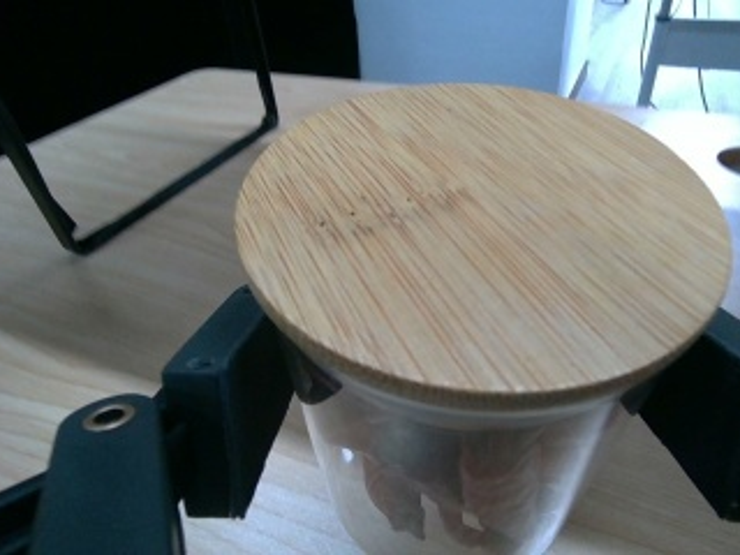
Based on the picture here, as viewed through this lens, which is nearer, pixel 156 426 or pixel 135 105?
pixel 156 426

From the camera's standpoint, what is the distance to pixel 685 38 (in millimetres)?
1270

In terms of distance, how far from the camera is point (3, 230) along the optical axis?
29.6 centimetres

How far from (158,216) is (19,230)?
0.076 meters

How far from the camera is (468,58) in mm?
1525

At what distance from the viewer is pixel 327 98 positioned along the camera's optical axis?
412 millimetres

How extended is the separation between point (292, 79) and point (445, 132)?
0.411 metres

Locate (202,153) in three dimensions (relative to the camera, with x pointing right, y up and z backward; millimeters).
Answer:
(-112, 84, -352)

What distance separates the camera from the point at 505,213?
0.234 ft

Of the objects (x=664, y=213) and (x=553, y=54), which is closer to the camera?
(x=664, y=213)

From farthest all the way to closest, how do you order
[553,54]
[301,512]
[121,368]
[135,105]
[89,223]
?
[553,54]
[135,105]
[89,223]
[121,368]
[301,512]

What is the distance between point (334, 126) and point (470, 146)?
0.082ft

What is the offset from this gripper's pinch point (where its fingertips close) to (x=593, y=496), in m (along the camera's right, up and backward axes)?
(0.045, -0.056, -0.028)

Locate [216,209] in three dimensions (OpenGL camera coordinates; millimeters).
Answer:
(-85, 38, -290)

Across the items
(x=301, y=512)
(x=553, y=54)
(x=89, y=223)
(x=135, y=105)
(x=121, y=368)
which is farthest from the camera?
(x=553, y=54)

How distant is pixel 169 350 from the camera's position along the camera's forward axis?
205 mm

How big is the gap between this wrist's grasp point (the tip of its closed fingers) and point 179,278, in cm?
16.9

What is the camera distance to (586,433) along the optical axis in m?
0.061

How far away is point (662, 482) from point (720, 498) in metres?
0.082

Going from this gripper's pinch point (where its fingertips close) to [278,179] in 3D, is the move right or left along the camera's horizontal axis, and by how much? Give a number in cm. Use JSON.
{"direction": "left", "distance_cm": 3.3}

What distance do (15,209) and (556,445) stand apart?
0.348 meters

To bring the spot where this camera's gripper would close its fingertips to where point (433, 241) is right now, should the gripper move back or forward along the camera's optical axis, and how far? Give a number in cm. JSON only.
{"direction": "back", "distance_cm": 4.3}

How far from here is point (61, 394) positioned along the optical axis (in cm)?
19.4

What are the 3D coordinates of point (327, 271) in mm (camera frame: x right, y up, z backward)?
(-5, 1, -65)

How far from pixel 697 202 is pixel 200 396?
76mm

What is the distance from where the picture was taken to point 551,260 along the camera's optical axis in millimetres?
64

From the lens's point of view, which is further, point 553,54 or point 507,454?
point 553,54
